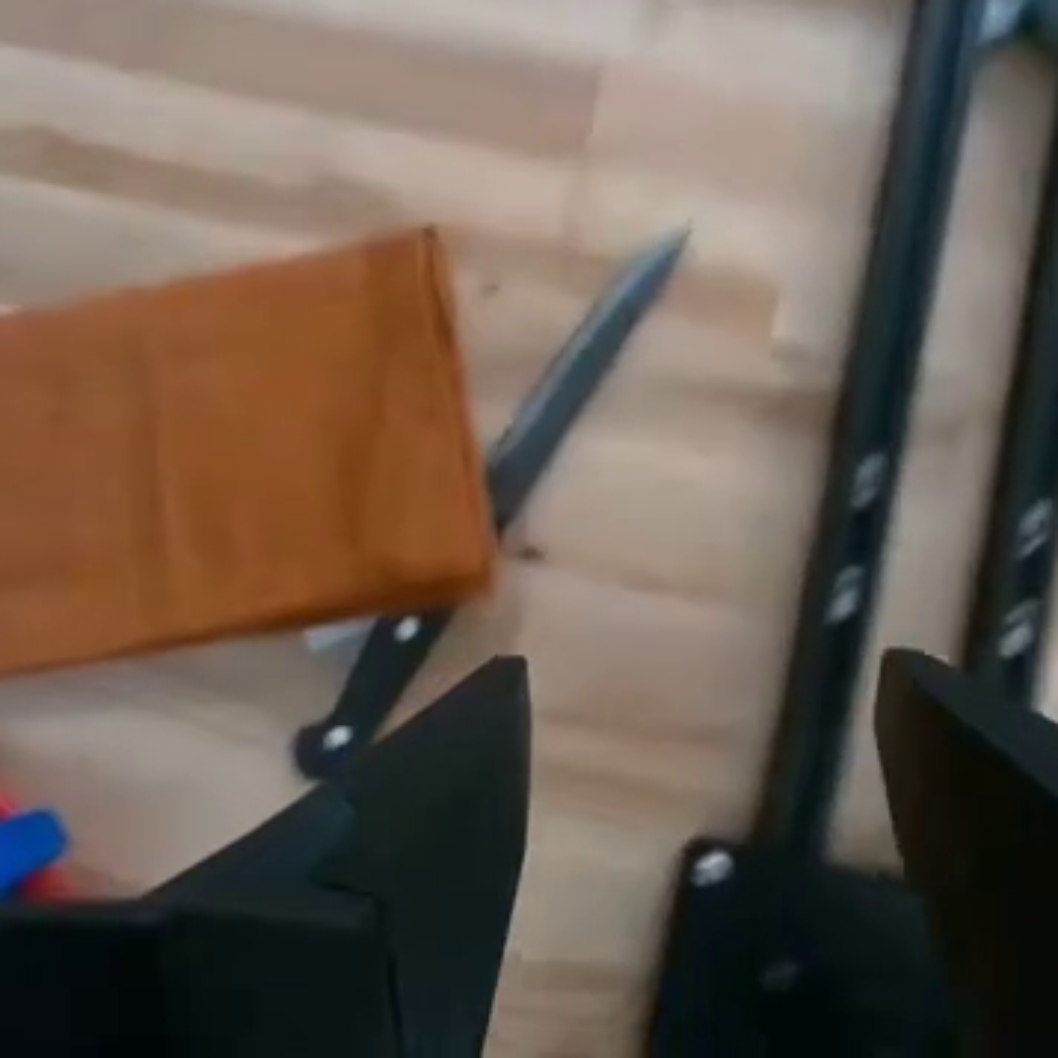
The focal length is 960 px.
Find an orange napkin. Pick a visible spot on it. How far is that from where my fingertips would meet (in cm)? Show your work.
Where the fingertips would meet: at (703, 689), depth ~ 10.9 cm
Orange napkin: at (120, 463), depth ~ 30.6 cm
Forward = object depth - fingertip depth = 30.6 - 10.9 = 19.7 cm
Right of the fingertips ~ -16.8 cm
Down from the fingertips ~ -3.8 cm
Straight-line distance = sqrt(forward**2 + right**2 + down**2) = sqrt(19.7**2 + (-16.8)**2 + (-3.8)**2) = 26.2 cm
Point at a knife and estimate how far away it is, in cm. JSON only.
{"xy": [505, 499], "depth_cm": 31.3}
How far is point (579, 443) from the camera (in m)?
0.316
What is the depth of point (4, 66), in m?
0.321
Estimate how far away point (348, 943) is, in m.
0.051
